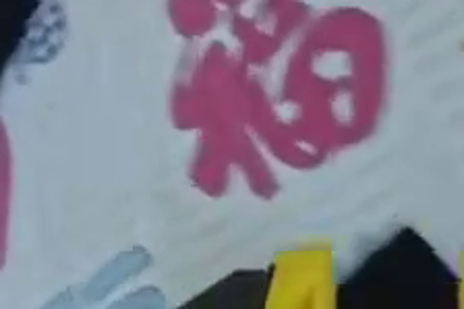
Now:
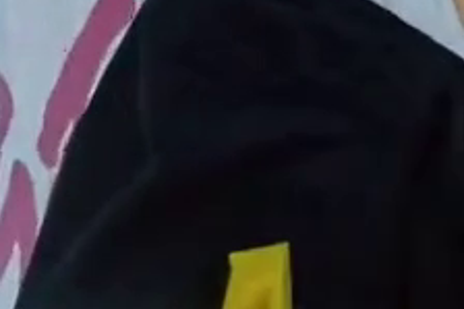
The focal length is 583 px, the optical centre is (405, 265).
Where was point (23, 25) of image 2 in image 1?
out of view
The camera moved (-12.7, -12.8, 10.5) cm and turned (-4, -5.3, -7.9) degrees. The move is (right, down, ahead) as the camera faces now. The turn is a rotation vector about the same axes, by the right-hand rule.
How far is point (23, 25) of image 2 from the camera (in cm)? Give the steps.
In image 1: out of view, so can't triangulate
Estimated depth ≈ 23.4 cm
